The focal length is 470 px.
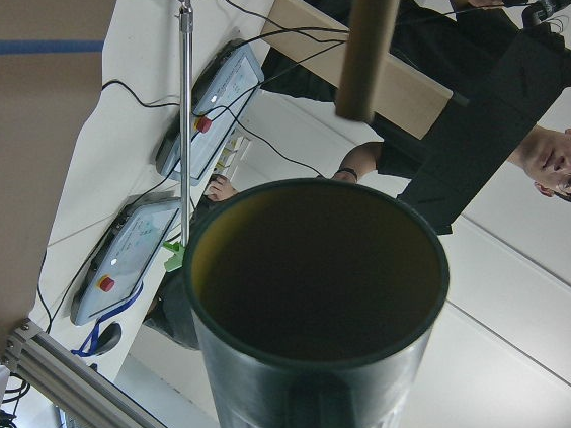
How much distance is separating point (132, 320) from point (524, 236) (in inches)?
72.24

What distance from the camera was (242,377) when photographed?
128 millimetres

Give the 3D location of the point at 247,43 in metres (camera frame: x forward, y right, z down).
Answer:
(0.883, -0.071, -0.319)

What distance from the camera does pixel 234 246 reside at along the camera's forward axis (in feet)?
0.562

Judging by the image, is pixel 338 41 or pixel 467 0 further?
pixel 467 0

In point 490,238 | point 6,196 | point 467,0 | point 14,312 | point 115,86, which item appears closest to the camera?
point 6,196

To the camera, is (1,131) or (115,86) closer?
(1,131)

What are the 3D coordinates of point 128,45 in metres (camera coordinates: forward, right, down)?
(0.624, -0.208, -0.223)

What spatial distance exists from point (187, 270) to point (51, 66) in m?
0.313

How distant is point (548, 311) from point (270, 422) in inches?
101.25

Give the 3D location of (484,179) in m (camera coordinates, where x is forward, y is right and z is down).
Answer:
(0.929, 0.390, -0.067)

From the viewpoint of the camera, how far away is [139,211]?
35.95 inches

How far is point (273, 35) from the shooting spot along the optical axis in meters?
0.961

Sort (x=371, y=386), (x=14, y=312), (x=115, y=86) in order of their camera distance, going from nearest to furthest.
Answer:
(x=371, y=386) < (x=14, y=312) < (x=115, y=86)

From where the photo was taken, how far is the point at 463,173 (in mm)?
941

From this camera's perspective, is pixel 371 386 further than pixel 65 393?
No

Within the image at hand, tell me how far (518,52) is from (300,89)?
0.693 meters

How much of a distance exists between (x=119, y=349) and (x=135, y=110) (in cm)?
98.6

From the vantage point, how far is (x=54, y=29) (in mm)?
359

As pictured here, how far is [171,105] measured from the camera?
0.829 metres

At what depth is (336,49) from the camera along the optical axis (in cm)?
93.5

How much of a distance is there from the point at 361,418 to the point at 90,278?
0.882 m

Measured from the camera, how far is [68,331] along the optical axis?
1.025m
